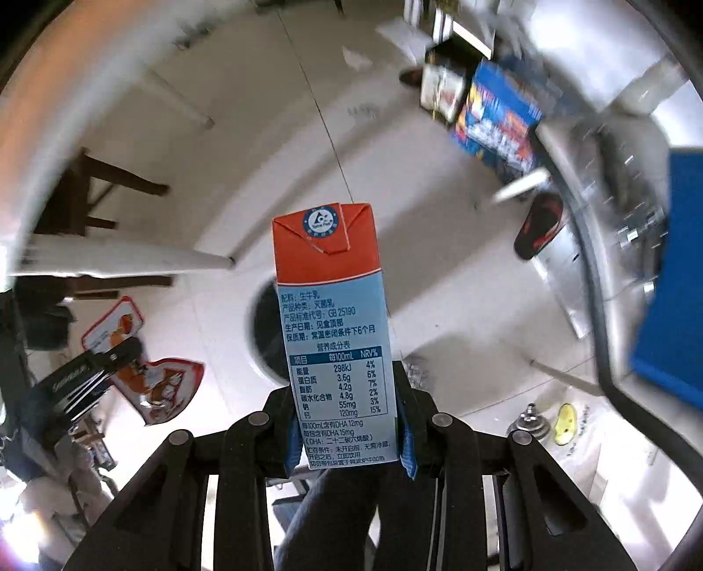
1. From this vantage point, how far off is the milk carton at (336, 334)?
It's 9 cm away.
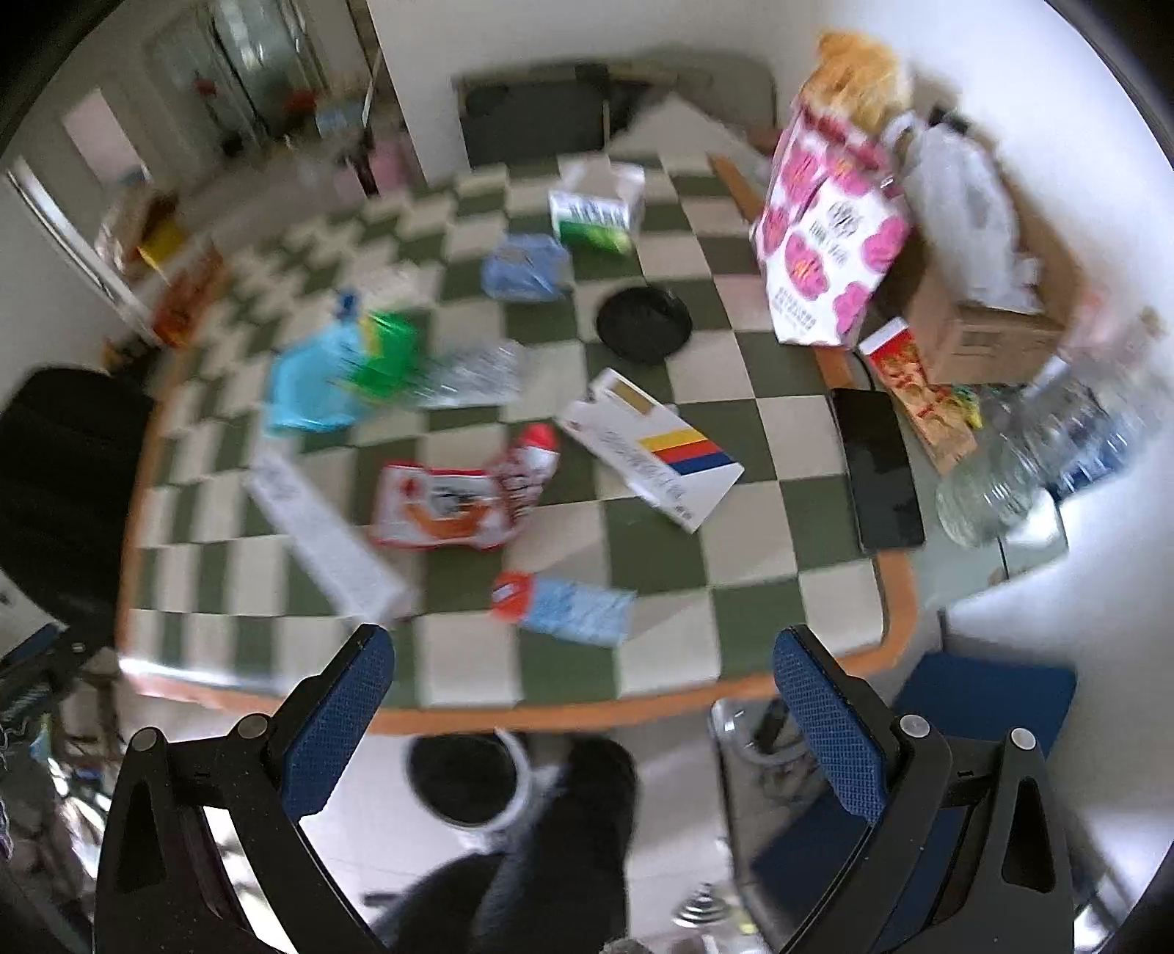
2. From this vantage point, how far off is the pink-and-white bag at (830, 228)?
It's 28 cm away.
